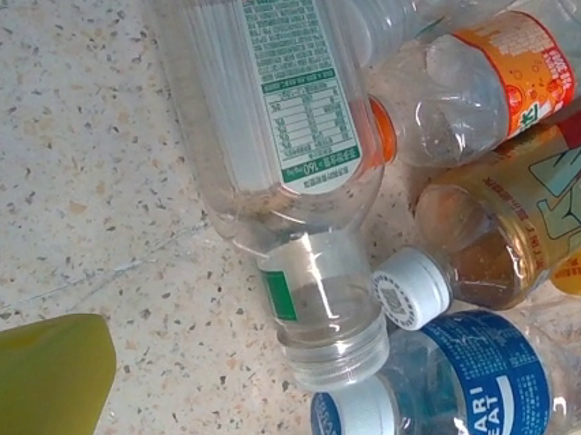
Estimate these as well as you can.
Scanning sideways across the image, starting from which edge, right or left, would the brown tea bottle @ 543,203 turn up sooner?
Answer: right
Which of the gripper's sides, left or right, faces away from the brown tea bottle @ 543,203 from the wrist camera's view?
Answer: left
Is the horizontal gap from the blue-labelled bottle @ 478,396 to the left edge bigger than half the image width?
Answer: yes
